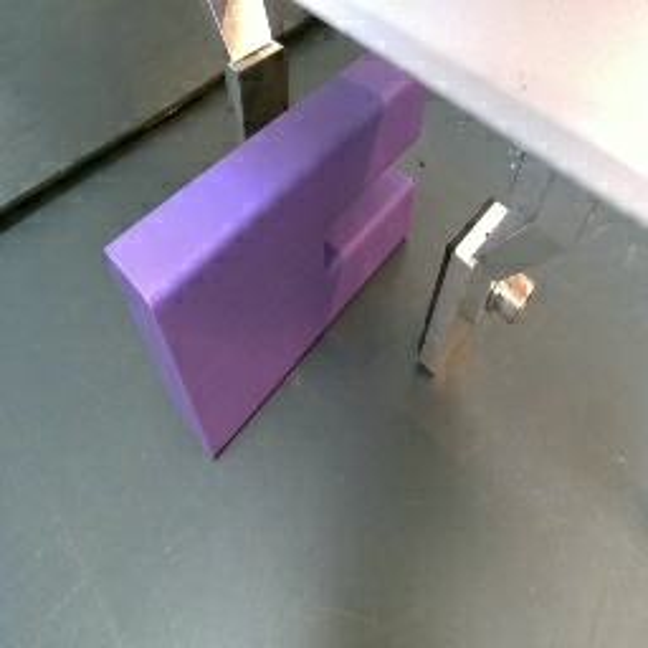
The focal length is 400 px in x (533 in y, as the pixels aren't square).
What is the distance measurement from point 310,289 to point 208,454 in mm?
48

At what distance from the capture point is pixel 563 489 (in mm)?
109

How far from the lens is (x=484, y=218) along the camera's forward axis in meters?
0.12

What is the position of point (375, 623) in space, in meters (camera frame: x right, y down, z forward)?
(0.014, 0.054, 0.095)

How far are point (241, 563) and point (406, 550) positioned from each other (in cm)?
4.3

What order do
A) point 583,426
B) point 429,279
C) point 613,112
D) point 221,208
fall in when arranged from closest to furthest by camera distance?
point 613,112 → point 221,208 → point 583,426 → point 429,279

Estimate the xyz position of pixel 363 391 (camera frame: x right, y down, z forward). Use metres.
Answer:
(0.015, 0.015, 0.127)

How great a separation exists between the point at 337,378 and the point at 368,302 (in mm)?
28

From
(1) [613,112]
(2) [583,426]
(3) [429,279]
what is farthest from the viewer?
(3) [429,279]

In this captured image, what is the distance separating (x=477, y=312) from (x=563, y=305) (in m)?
0.04

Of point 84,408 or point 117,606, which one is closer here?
point 117,606

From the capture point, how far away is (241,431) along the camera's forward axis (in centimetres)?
12.2

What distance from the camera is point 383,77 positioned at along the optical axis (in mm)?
118

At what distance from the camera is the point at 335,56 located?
9.72 inches

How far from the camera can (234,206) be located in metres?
0.09

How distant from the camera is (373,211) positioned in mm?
137

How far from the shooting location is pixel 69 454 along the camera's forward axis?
0.12m

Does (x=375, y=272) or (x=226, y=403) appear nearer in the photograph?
(x=226, y=403)

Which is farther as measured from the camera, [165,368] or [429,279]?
[429,279]

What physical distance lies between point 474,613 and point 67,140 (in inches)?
8.42

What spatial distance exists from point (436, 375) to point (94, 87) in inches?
7.35

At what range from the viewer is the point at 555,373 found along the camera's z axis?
5.00 inches

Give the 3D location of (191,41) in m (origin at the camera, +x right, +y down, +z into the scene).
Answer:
(-0.068, -0.117, 0.214)
